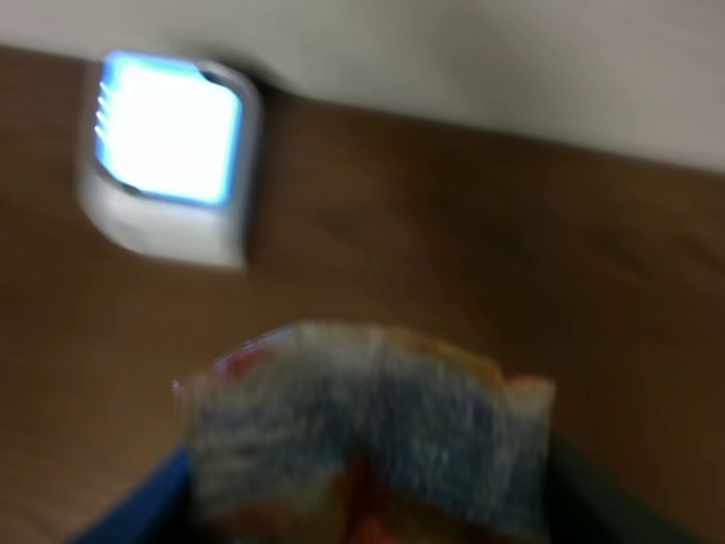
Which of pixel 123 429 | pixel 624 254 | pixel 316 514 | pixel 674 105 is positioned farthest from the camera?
pixel 624 254

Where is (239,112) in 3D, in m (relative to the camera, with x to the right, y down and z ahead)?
(-0.080, -0.103, 0.315)

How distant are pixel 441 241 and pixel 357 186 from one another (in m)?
0.079

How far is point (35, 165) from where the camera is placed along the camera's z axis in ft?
1.201

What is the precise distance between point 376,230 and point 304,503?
1.044ft

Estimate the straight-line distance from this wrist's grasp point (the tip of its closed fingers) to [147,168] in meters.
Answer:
0.264

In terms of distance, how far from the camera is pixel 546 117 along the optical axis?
398 millimetres

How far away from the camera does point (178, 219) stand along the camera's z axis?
30.7 cm

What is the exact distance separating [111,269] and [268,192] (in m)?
0.128

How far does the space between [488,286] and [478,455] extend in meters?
0.321

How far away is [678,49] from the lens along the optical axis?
31.2 cm

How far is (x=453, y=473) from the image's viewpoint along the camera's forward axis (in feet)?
0.243

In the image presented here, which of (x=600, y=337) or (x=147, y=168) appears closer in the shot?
(x=147, y=168)

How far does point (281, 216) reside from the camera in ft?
1.238

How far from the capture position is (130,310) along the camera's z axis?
0.351 meters

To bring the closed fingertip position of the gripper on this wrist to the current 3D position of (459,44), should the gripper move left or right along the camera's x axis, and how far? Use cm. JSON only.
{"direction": "right", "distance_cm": 6.8}

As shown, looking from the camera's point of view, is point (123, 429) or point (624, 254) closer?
point (123, 429)

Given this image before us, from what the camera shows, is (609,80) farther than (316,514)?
Yes

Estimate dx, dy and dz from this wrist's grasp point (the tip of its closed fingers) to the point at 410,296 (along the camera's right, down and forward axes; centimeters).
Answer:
(3.7, -1.5, 28.0)

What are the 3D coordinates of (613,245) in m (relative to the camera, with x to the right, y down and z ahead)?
(0.207, -0.022, 0.404)

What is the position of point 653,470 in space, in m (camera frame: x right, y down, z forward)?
(0.220, 0.150, 0.369)

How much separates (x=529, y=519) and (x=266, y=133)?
36.5cm

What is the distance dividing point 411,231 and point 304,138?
11.4 cm

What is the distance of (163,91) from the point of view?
1.000 ft

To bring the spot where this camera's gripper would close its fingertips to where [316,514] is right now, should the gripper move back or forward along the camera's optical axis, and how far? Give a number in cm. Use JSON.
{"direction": "back", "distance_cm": 2.2}

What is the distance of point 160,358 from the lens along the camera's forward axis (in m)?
0.346

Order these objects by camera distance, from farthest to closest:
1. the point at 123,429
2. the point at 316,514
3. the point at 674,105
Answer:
1. the point at 674,105
2. the point at 123,429
3. the point at 316,514
